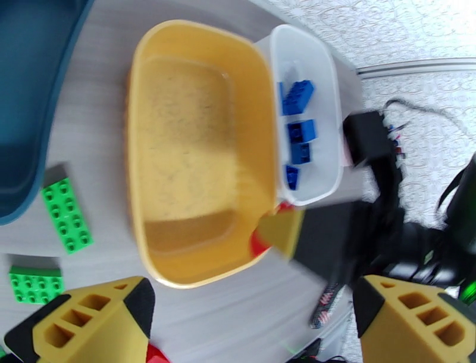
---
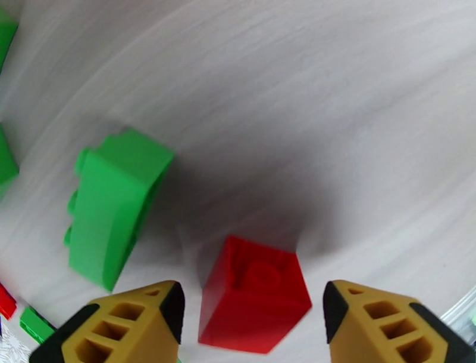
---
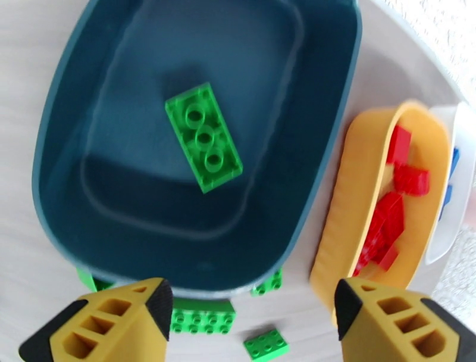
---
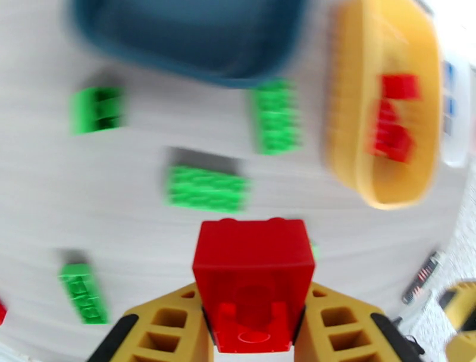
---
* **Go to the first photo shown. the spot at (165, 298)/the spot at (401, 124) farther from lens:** the spot at (401, 124)
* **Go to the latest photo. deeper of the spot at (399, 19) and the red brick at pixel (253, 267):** the spot at (399, 19)
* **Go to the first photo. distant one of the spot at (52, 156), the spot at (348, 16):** the spot at (348, 16)
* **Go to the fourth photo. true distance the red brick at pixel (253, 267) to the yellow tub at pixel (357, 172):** 17 centimeters
